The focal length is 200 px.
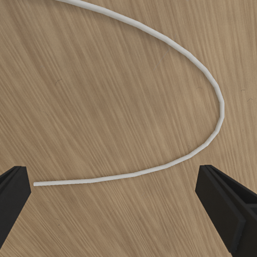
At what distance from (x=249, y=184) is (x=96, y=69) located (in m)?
0.170

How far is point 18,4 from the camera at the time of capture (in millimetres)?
114

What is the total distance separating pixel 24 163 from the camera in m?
0.154

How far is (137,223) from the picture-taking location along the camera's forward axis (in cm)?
19.5

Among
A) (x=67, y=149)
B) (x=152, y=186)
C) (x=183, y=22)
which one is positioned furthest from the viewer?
(x=152, y=186)

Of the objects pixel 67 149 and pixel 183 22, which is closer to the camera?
pixel 183 22

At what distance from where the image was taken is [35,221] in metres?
0.178

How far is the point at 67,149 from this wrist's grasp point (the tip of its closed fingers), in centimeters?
6.7

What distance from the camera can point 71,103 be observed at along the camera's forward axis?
0.462ft

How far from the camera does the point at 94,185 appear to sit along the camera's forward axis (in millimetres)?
171

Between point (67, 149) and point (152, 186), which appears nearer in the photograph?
point (67, 149)

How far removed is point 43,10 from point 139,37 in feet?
0.199

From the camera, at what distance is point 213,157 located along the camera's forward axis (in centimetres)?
17.6

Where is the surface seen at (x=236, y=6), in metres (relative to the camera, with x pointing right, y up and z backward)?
(0.067, 0.077, -0.132)

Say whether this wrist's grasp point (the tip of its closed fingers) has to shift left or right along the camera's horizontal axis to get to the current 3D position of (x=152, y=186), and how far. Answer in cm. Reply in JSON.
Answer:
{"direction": "right", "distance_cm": 2.9}

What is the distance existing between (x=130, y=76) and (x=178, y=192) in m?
0.113

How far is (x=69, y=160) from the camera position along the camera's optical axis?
0.520 feet

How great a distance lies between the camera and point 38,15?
0.386 feet

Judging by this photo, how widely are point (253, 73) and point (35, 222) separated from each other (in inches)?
8.51

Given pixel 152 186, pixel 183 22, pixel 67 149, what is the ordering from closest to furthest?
pixel 183 22
pixel 67 149
pixel 152 186

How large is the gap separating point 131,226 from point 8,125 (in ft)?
0.467

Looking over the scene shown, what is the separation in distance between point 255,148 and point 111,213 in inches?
5.40

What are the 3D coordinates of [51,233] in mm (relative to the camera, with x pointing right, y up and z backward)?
(-73, -99, -186)

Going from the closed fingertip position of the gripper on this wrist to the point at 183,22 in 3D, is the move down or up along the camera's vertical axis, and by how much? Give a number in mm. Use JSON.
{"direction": "up", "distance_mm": 93}

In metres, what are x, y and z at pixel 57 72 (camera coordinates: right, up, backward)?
(-0.047, 0.037, -0.132)
